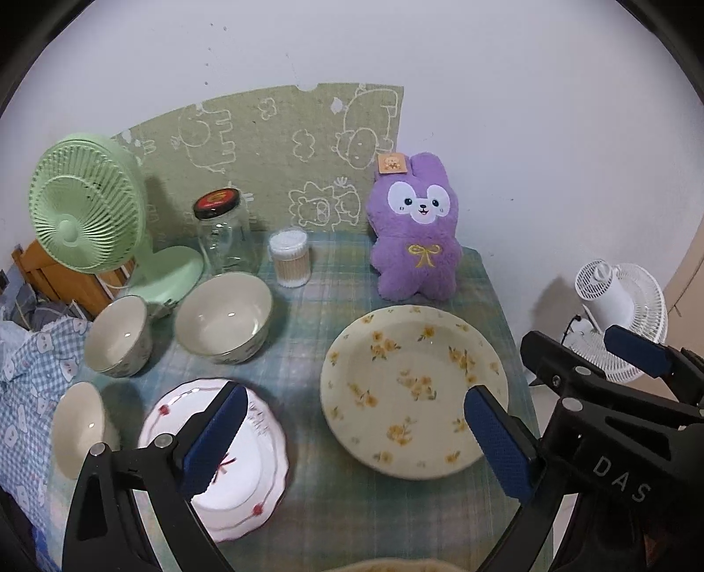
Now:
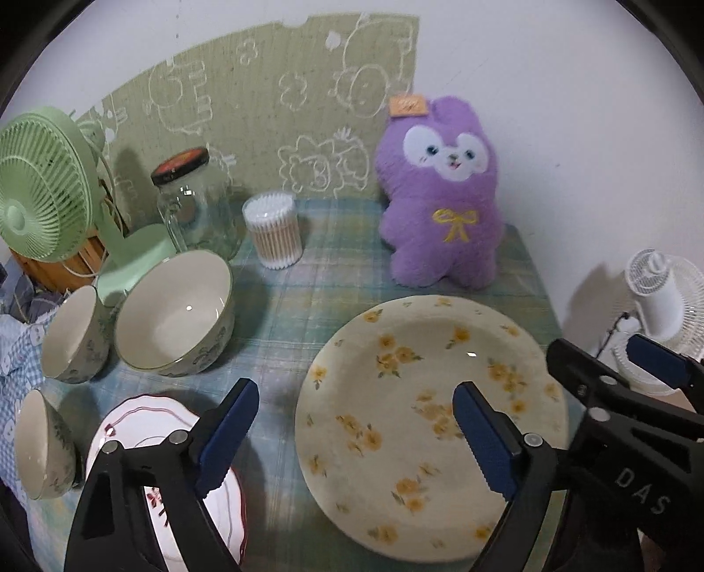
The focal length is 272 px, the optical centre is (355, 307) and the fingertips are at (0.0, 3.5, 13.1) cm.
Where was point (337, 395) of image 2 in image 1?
[345, 371]
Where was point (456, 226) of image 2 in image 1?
[425, 256]
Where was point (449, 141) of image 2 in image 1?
[421, 193]
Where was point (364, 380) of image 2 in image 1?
[363, 362]
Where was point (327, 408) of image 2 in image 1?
[340, 379]
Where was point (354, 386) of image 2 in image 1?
[357, 366]
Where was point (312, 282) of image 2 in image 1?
[320, 297]
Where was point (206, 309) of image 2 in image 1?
[245, 316]
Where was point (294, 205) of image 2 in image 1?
[306, 239]
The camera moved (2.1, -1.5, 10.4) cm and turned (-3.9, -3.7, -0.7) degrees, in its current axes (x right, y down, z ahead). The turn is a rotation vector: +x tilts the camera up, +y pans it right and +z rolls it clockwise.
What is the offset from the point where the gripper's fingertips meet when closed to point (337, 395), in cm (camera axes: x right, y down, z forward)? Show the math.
Same point in image 1: (345, 371)
Lens distortion: too large to triangulate
Depth: about 18.2 cm
Right of the camera: about -1.2 cm
Down from the camera: about 6.1 cm
From the fingertips = (right, down, depth) - fingertips = (-1.2, 6.1, 18.2) - (0.0, 3.5, 13.1) = (-1.2, 2.6, 5.1) cm
Is that point where the fingertips would close? no
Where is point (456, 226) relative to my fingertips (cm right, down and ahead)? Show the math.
Same point in image 1: (425, 256)
Lens distortion: too large to triangulate
Depth: about 23.1 cm
Right of the camera: about 9.4 cm
Down from the camera: about -7.5 cm
From the fingertips = (right, down, depth) - fingertips = (9.4, -7.5, 23.1) - (0.0, 3.5, 13.1) = (9.4, -11.0, 10.0) cm
Is that point where the fingertips would close? no
